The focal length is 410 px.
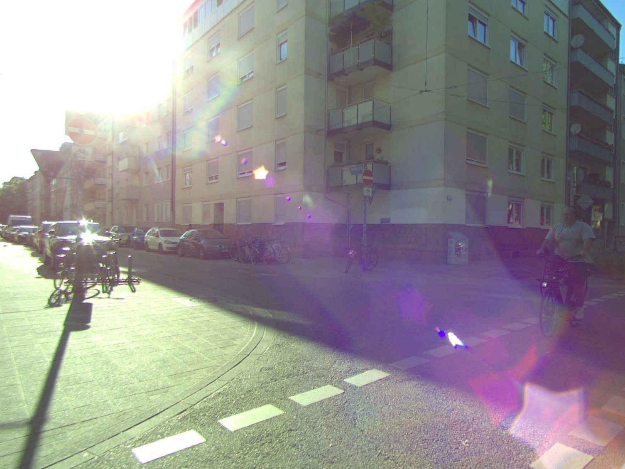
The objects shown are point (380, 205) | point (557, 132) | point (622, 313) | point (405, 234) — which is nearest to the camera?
point (622, 313)

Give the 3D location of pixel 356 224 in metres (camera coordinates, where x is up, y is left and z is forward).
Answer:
(0.49, -2.32, 21.46)

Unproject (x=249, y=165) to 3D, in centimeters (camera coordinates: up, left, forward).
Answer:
(388, 366, 2439)

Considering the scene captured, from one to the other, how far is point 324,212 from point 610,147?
22.7m

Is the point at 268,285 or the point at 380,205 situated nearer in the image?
the point at 268,285

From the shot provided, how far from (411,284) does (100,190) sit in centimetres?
5343

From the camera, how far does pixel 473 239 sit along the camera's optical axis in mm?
18526

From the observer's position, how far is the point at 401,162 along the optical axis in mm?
19047

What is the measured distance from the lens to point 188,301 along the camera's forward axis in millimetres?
8358

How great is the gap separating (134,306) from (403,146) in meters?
14.4

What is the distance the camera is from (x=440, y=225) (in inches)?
682

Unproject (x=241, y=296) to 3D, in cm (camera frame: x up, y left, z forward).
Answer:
(-130, 154, 902)

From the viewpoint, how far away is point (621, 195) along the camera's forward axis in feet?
103

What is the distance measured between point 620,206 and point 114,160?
50.1 m

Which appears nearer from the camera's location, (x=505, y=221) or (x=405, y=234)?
(x=405, y=234)

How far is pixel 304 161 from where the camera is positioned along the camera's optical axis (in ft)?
66.0

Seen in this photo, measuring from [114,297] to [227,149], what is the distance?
1885 cm

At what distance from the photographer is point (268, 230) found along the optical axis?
73.9 ft

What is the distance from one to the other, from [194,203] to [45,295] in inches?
878

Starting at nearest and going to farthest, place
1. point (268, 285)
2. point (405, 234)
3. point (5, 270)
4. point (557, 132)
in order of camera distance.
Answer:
point (268, 285), point (5, 270), point (405, 234), point (557, 132)

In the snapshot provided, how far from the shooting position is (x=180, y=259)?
1879 centimetres

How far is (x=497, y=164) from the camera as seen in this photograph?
19.9m

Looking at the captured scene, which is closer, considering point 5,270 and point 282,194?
point 5,270
